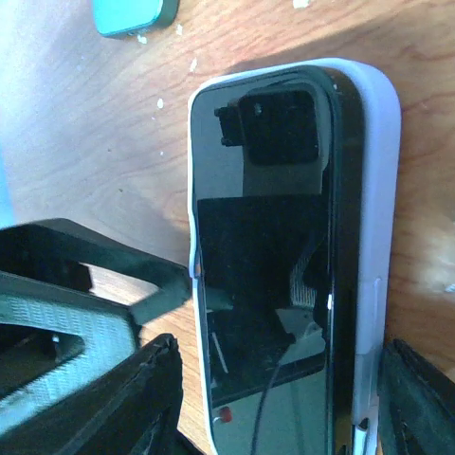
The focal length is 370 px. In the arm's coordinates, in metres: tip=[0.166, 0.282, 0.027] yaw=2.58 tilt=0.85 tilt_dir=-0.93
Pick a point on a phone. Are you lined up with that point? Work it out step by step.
Phone: pixel (294, 142)
Going straight down, the gripper lands at: (293, 347)
Gap right in the image ~ 0.001 m
Gap up in the image ~ 0.053 m
Image right, in the arm's axes = (cos(yaw), sin(yaw)) = (cos(2.58), sin(2.58)) = (-0.846, 0.533)
Image up, in the arm's axes = (-sin(yaw), cos(yaw)) = (-0.533, -0.846)
Move = gap right * image right + gap up * image up = 0.001 * (-0.846, 0.533) + 0.053 * (-0.533, -0.846) = (-0.029, -0.044) m
Target = tip + move = (0.166, 0.282) + (-0.029, -0.044) = (0.137, 0.238) m
Length of the move = sqrt((-0.029)**2 + (-0.044)**2) = 0.053 m
Lined up (within 0.02 m)? 0.053 >= 0.02, so no
